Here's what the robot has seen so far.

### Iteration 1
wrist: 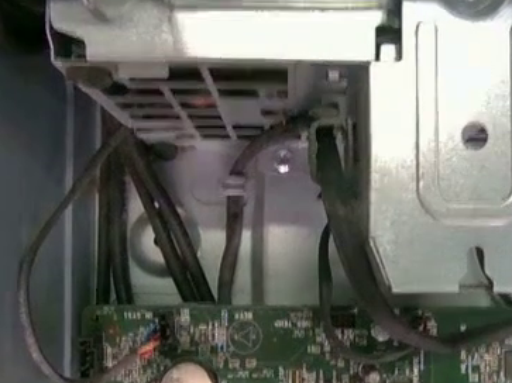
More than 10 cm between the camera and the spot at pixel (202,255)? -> Yes

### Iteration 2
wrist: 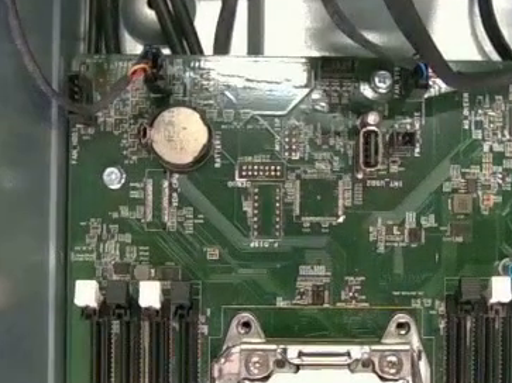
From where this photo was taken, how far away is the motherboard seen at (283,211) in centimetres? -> 20.2 cm
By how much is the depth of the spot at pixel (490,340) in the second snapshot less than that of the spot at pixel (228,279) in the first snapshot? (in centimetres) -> 3.3 cm
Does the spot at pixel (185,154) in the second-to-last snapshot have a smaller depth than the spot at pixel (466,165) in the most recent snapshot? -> No
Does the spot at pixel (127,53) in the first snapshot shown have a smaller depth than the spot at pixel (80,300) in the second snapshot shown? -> Yes
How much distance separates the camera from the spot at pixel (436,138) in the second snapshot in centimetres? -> 20.2 cm
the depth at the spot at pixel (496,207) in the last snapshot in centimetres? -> 19.7 cm
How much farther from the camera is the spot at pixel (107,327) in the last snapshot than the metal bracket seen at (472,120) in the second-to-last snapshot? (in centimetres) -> 7.0 cm
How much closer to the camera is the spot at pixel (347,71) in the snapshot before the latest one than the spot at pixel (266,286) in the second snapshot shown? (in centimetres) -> 6.1 cm
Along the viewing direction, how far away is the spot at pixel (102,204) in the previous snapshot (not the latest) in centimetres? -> 23.0 cm
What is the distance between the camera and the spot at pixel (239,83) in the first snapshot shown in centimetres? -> 15.3 cm
